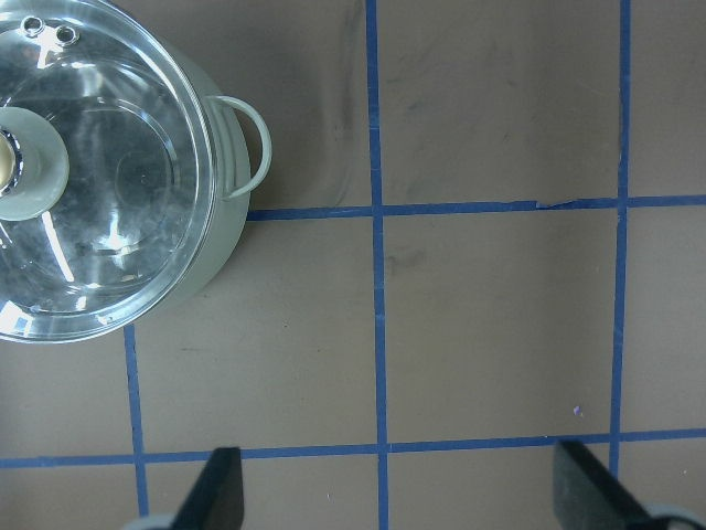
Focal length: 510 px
From the tips of the fingers, how far is it to the lid near (99, 189)? Give it in cm.
About 31.7 centimeters.

